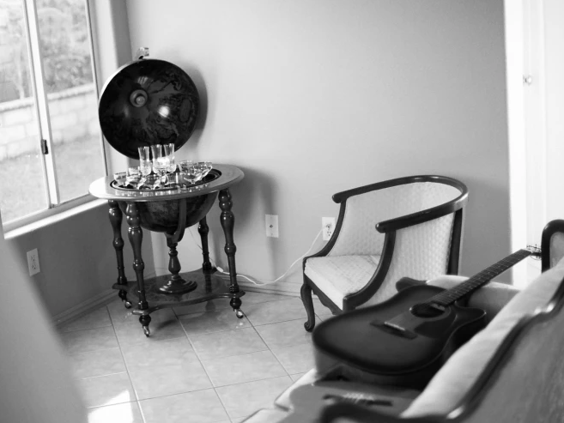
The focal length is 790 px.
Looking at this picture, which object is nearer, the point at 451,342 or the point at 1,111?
the point at 451,342

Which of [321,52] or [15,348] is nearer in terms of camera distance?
[15,348]

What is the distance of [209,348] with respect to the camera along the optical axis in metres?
3.65

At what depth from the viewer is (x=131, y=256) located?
4464 millimetres

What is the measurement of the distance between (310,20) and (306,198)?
91 centimetres

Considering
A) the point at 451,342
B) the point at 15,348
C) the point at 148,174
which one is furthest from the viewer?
the point at 148,174

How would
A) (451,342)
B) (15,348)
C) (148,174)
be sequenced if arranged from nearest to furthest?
(451,342), (15,348), (148,174)

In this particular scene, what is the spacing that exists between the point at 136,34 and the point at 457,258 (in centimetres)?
223

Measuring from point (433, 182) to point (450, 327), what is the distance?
1.63 m

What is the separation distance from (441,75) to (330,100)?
0.58 metres

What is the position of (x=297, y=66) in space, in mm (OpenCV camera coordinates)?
(78, -732, 3969)

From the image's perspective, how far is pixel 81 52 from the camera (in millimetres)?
4220

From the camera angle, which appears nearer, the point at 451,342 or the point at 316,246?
the point at 451,342

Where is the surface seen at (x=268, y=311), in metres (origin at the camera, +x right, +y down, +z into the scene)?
(-0.07, 0.51, 4.07)

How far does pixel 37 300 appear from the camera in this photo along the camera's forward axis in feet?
12.6

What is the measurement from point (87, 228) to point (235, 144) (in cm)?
91

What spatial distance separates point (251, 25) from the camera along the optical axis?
403 centimetres

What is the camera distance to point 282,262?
4267 mm

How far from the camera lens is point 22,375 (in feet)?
10.6

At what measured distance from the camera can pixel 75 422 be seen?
10.1 ft

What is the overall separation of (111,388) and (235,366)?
0.54 metres

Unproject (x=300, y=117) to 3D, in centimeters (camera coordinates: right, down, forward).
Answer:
(10, -48, 402)

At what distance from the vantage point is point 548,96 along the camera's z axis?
14.1 ft
